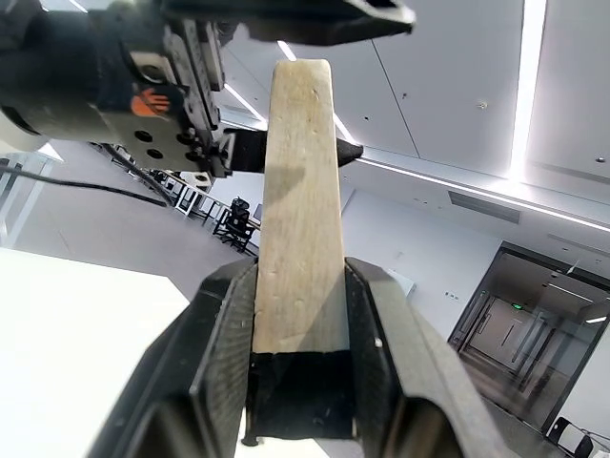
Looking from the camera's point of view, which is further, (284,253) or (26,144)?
(26,144)

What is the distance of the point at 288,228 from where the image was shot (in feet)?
0.327

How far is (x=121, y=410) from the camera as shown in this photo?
0.051 meters

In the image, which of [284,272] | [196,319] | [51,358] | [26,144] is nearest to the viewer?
[196,319]

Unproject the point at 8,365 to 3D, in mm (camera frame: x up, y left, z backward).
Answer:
(-141, 347, -332)

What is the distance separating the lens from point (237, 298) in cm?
7.4

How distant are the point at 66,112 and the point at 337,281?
0.153m

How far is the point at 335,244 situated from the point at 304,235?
1.1cm

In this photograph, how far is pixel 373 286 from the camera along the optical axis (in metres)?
0.074

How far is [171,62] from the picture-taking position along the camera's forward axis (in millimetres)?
103

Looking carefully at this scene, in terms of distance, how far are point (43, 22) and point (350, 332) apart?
192mm

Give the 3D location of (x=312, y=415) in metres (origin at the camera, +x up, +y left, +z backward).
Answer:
(-0.045, -0.002, -0.077)

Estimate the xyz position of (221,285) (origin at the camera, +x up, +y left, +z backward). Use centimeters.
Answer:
(-1.0, 2.1, -7.4)

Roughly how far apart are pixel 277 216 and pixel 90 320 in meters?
0.539

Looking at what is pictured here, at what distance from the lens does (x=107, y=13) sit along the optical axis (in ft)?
0.377

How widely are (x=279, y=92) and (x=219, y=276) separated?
0.279 ft

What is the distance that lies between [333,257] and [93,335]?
0.522 m

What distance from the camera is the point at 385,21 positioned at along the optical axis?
0.261 feet

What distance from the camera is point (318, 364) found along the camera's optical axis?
0.081 m

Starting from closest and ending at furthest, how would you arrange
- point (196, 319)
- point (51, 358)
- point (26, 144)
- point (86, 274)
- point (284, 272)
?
point (196, 319), point (284, 272), point (26, 144), point (51, 358), point (86, 274)

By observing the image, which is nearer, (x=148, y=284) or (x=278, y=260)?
(x=278, y=260)

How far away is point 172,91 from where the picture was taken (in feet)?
0.353
